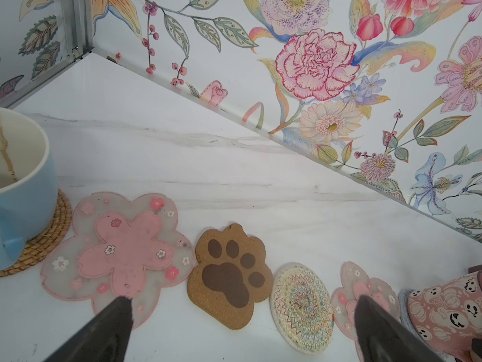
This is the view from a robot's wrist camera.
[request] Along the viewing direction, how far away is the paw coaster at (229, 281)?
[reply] Roughly 30.0 centimeters
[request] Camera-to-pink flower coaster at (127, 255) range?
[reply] Roughly 27.0 centimeters
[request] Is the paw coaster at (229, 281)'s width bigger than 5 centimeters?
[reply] Yes
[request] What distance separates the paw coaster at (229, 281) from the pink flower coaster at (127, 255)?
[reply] Roughly 12.9 centimeters
